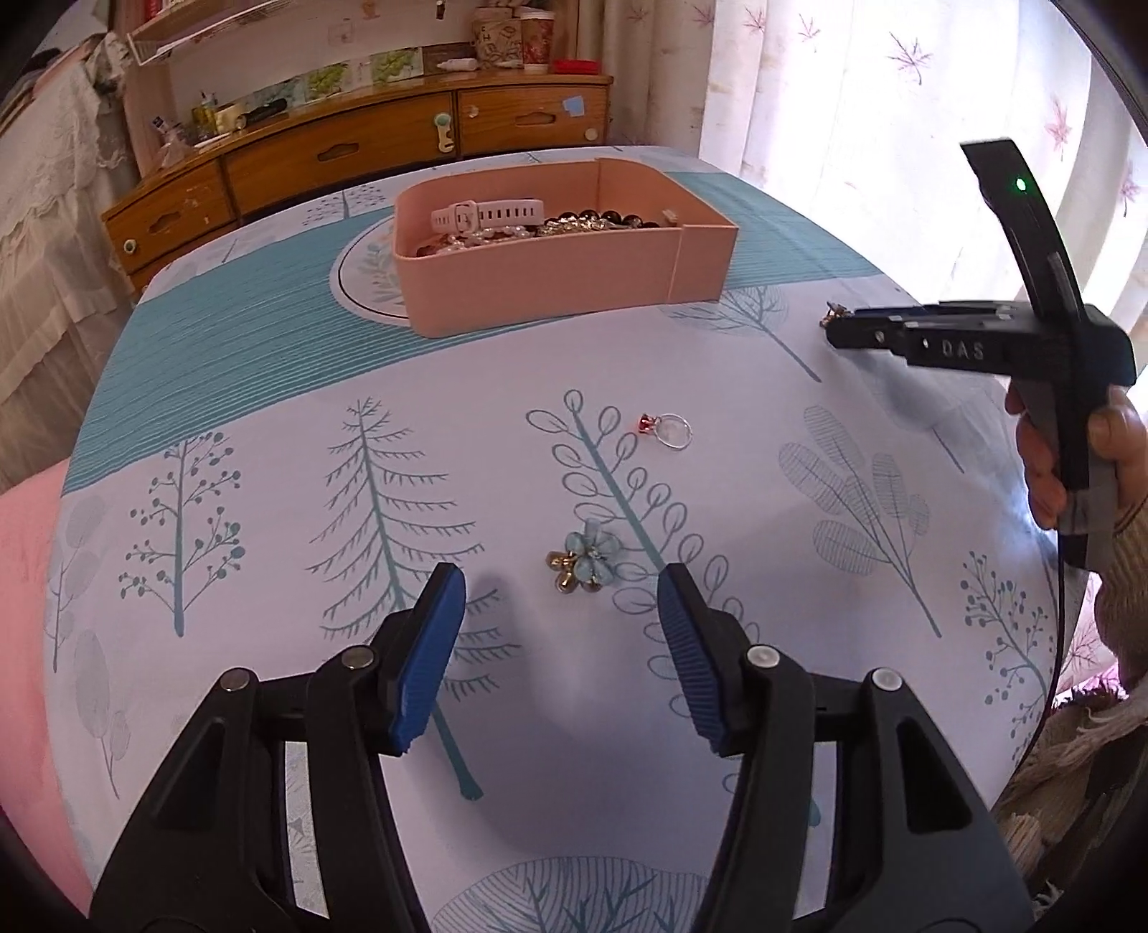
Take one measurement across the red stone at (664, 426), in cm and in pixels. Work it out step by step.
Actual size ≈ 2.3 cm
Edge pixels: (642, 415), (691, 441)
Size in the image = √((691 - 642)² + (441 - 415)²) = 55 px
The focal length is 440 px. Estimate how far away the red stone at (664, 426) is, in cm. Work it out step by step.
Distance = focal length · actual size / size in the image = 440 · 2.3 / 55 = 18.4 cm
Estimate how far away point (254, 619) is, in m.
0.119
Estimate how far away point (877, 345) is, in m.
0.183
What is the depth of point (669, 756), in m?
0.103
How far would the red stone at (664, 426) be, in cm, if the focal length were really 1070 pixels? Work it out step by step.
Distance = focal length · actual size / size in the image = 1070 · 2.3 / 55 = 44.7 cm
